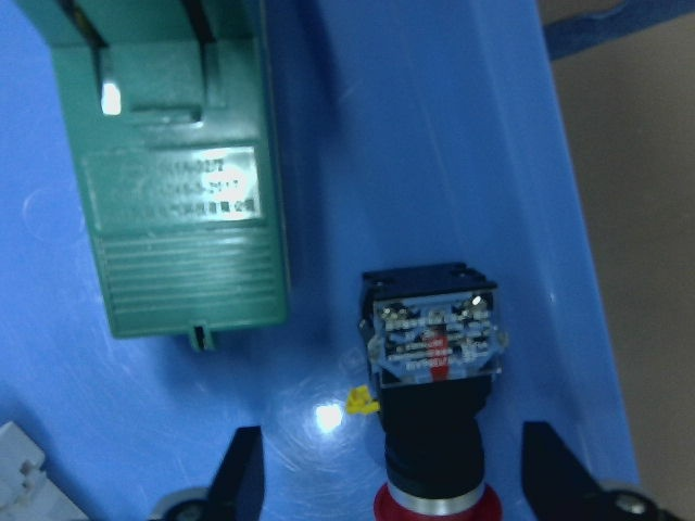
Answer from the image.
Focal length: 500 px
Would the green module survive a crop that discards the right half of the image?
yes
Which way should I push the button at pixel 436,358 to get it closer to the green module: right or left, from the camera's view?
left
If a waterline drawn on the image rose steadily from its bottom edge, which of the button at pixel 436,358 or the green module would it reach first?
the button
